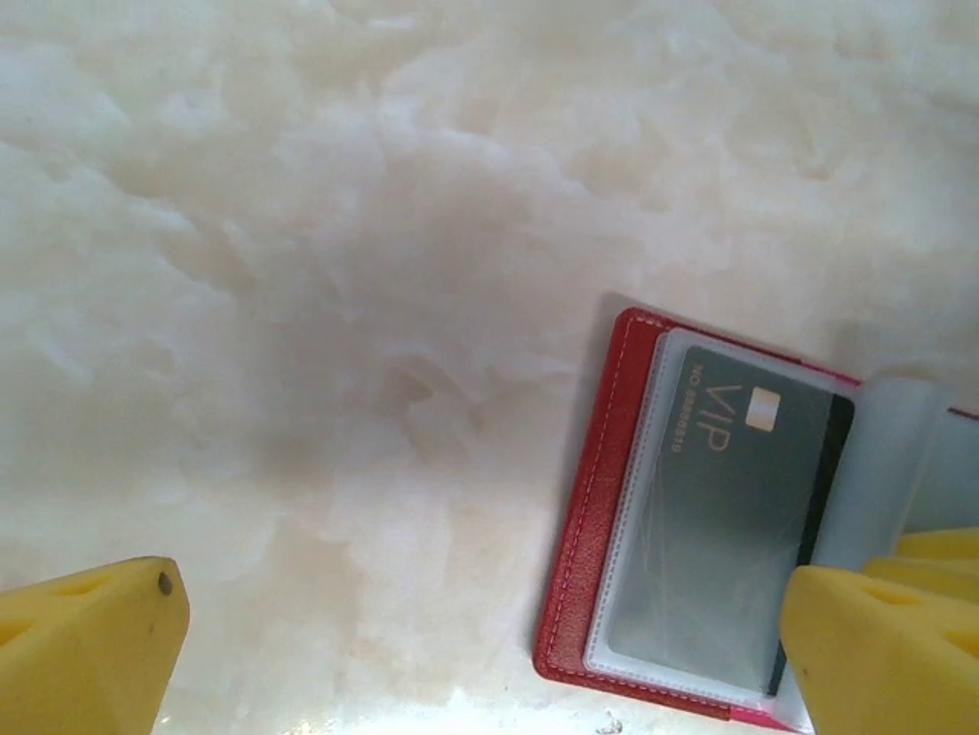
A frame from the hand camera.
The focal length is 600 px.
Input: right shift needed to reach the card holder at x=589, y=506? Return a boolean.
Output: true
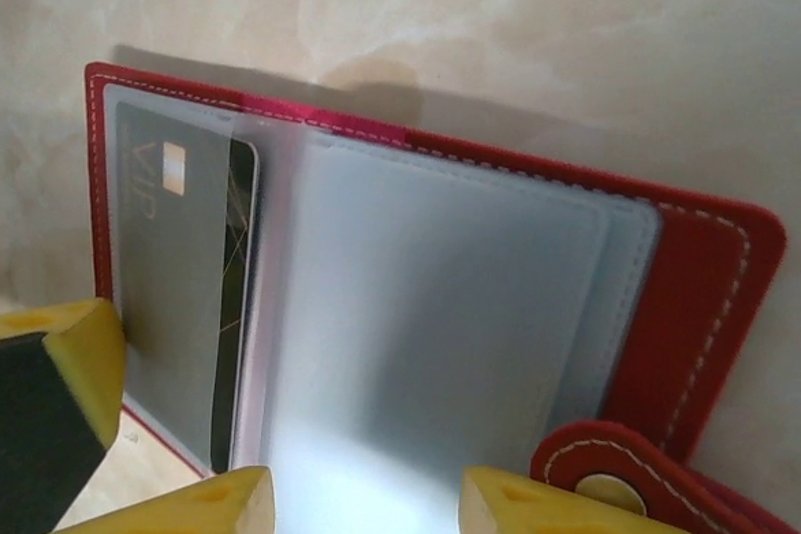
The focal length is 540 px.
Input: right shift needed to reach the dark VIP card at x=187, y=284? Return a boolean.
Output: false
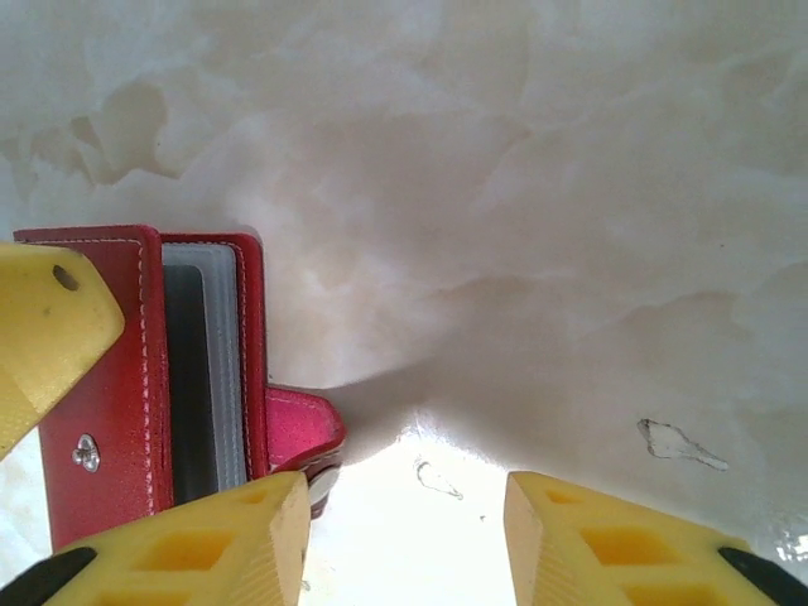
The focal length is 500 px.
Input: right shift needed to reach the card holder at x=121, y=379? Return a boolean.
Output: false
